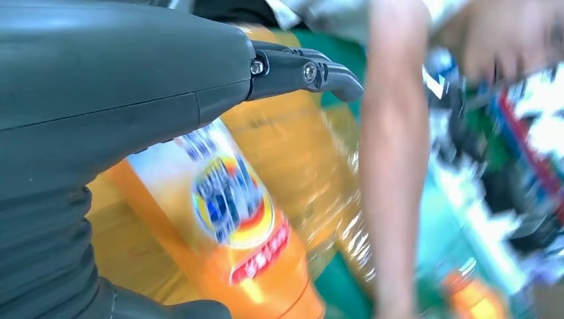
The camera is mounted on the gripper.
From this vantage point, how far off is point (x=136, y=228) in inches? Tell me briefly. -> Maybe 8 inches.
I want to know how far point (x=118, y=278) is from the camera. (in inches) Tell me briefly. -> Depth: 7 inches.
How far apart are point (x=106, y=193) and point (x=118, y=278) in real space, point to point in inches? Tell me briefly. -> Straight line: 2 inches.
